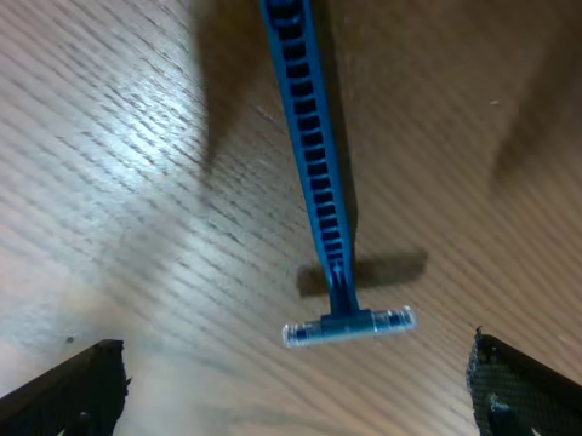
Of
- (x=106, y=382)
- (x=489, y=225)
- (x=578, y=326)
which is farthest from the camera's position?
(x=578, y=326)

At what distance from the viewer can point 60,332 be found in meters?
0.15

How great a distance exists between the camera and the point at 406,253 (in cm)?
13.3

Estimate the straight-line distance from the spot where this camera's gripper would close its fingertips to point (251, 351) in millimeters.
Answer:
69

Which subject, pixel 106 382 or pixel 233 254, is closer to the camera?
pixel 106 382

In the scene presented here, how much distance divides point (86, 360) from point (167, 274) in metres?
0.06

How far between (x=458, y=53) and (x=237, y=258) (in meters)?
0.09

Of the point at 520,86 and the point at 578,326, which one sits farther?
the point at 578,326

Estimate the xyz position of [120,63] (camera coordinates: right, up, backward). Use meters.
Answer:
(-0.044, 0.040, -0.101)

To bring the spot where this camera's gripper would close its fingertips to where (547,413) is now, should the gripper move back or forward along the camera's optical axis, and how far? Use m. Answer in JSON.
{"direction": "back", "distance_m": 0.028}

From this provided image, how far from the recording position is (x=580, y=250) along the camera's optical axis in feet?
0.44

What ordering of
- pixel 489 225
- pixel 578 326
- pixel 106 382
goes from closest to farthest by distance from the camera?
pixel 106 382 → pixel 489 225 → pixel 578 326

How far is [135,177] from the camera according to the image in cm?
11.8

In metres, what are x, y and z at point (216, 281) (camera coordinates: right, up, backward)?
(-0.027, -0.023, -0.140)

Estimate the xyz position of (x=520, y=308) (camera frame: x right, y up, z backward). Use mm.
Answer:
(86, -34, -147)

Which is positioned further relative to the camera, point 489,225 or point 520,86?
point 489,225

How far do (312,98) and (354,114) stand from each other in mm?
16

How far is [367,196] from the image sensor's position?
0.400 ft

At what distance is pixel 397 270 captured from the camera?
0.14m

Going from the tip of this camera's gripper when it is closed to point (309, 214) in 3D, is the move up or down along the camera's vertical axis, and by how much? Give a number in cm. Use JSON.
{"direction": "up", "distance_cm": 3.5}

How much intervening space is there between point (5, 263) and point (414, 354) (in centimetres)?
15.7

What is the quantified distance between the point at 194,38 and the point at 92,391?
0.276 ft

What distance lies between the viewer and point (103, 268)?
0.14 metres

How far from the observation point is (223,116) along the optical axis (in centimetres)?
10.9

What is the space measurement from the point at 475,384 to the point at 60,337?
0.15m

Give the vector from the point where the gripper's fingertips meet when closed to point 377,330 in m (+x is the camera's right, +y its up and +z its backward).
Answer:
(0.029, -0.002, -0.031)

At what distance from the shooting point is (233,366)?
0.17 metres
